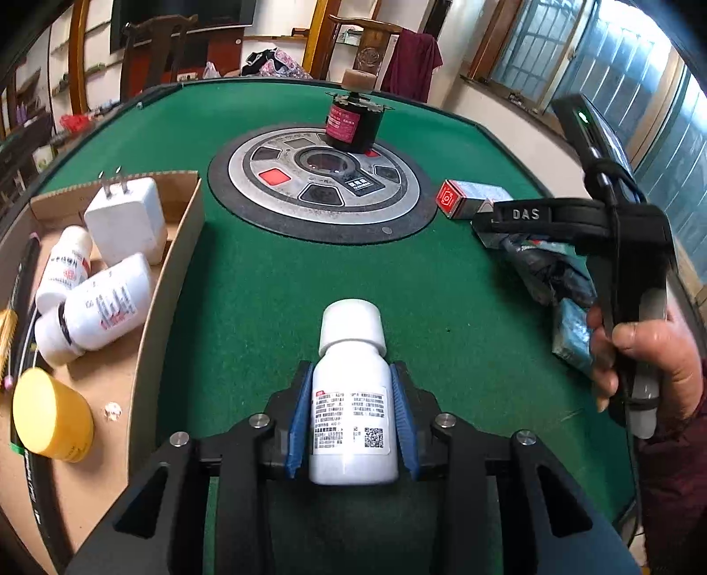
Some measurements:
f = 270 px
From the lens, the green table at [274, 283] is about 15.5 cm away.
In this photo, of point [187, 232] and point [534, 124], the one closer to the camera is point [187, 232].
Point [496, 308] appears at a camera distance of 18.6 cm.
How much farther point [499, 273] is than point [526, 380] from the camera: 5.6 cm.
